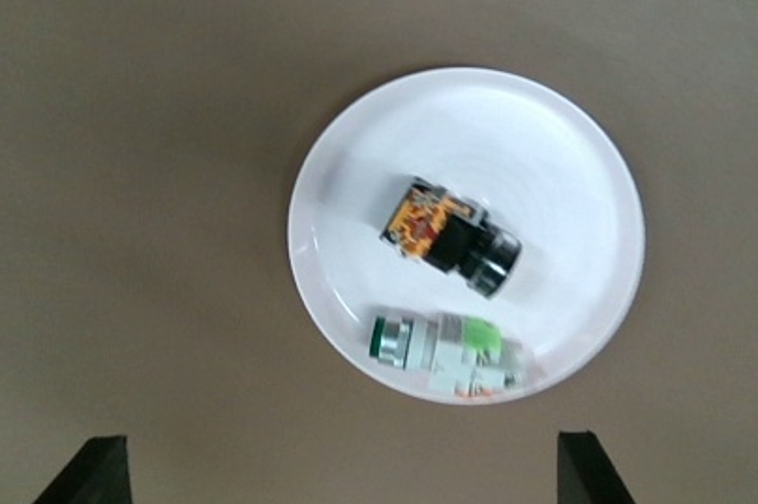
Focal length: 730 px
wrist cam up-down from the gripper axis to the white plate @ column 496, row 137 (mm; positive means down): -58
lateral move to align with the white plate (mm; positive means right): +67
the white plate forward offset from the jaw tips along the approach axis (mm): 215
